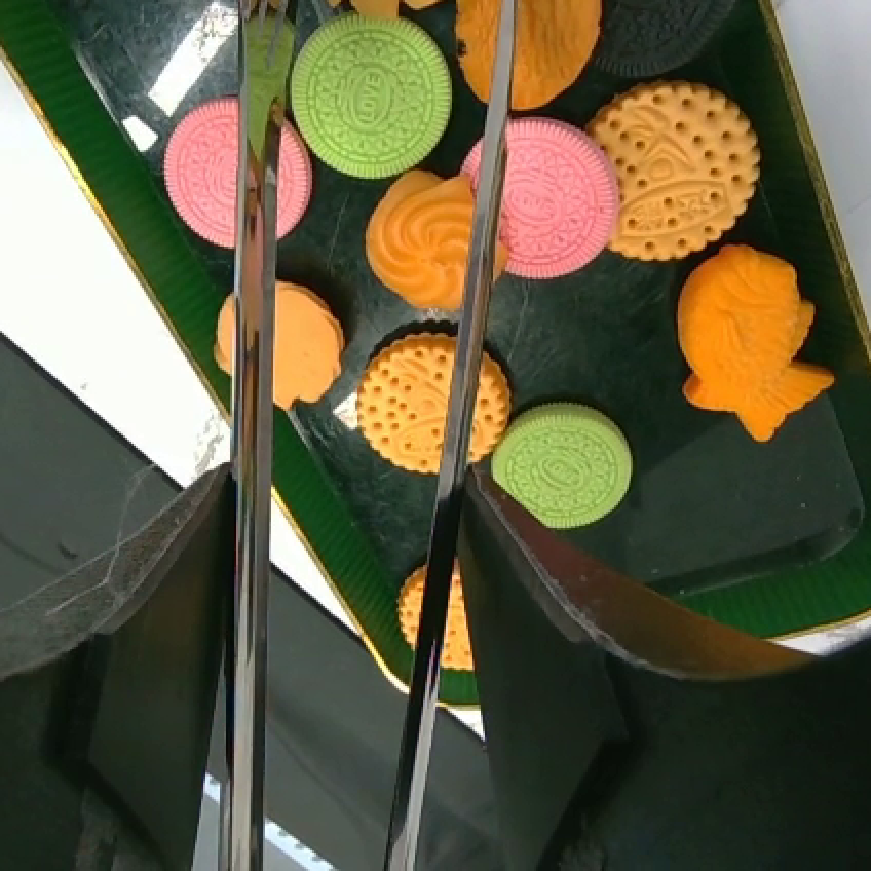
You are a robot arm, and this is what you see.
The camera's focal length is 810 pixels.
[request] If the gripper travels 3 cm the way it's pointing, do its fingertips stop short of the point level with the tray at (793, 533)?
[reply] yes
[request] In this image, would the orange cookie at (559, 3) be right or left of the tray at (793, 533)?
[reply] left
[request] Determine whether a 8 cm forward translation of the gripper leaves the fingertips short of the point level with the orange cookie at (559, 3).
[reply] yes
